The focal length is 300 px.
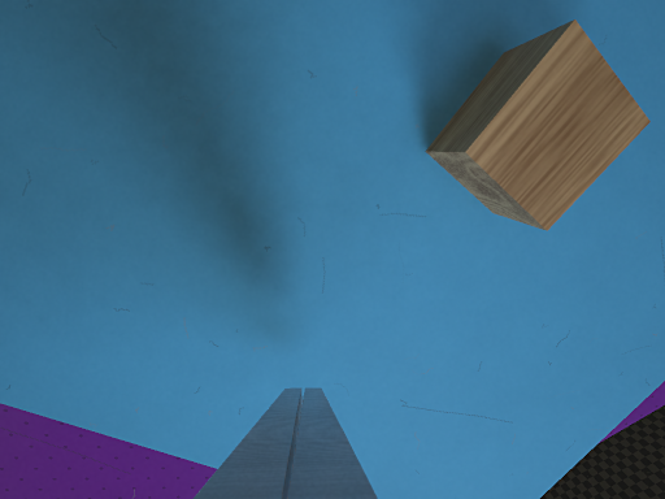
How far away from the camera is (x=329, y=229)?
113 millimetres

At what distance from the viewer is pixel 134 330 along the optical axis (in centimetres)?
11.8

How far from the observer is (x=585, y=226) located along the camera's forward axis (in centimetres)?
12.5

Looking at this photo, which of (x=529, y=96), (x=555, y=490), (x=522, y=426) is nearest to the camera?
(x=529, y=96)

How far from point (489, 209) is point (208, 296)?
0.116 m

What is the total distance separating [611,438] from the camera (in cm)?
41.0

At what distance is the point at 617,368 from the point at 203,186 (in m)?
0.217

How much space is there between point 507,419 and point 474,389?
0.031 meters

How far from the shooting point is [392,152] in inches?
4.21

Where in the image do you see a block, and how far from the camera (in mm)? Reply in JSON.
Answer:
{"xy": [539, 127], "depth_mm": 82}

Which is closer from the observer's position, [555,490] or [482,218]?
[482,218]

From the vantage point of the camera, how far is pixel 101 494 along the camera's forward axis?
144 millimetres

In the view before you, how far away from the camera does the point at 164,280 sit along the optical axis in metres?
0.113

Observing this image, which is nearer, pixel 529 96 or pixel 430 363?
pixel 529 96

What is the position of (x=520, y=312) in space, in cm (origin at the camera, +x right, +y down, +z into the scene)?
(8.6, 2.9, 13.6)

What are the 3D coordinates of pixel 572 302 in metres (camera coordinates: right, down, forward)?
(0.111, 0.024, 0.137)

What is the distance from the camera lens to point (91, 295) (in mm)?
111

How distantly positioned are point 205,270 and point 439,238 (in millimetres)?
93
